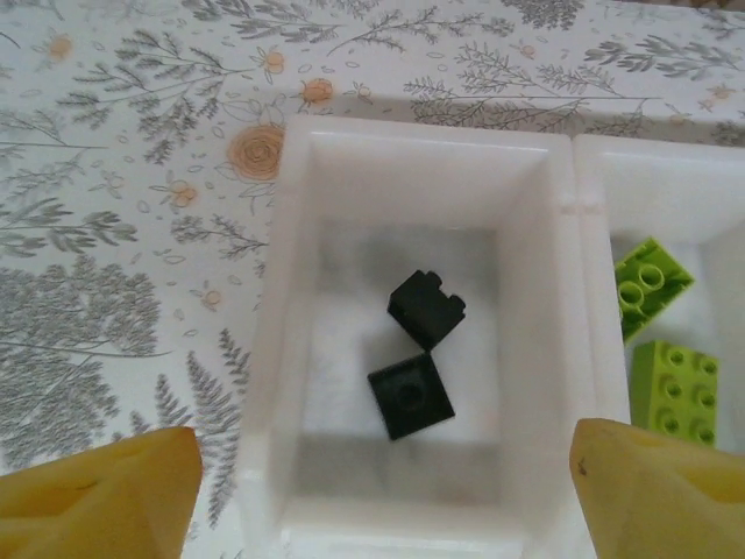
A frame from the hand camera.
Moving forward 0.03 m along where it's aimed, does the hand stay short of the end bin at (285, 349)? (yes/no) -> Yes.
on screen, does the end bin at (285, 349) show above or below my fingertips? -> Above.
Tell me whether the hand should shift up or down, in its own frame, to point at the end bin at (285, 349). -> down
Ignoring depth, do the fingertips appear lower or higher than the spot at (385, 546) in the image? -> Higher.
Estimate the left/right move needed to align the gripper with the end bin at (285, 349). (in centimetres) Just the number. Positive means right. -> -3.5
